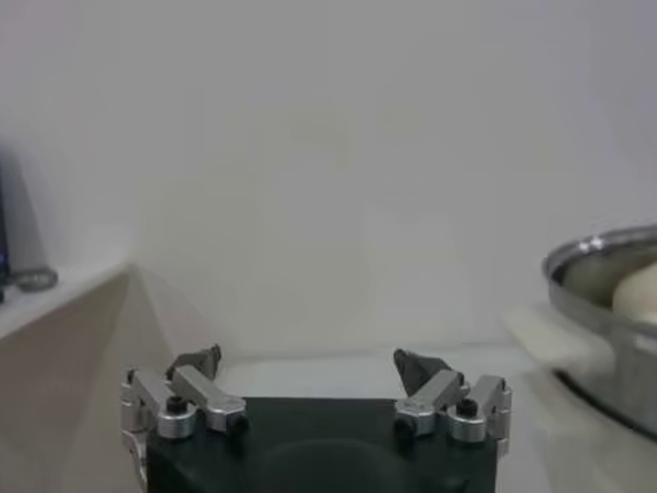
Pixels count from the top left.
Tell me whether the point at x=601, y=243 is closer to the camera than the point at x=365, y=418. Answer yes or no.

no

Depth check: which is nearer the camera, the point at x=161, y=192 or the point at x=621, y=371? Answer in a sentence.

The point at x=161, y=192 and the point at x=621, y=371 differ in depth, and the closer of them is the point at x=621, y=371.

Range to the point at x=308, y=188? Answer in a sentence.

The camera is separated from the point at x=308, y=188 by 27 inches.

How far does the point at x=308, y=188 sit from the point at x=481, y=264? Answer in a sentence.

The straight-line distance between the point at x=481, y=264 and the point at x=308, y=188 is 11 inches.

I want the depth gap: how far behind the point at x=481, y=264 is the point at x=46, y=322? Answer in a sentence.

The point at x=46, y=322 is farther from the camera than the point at x=481, y=264 by 4 inches.

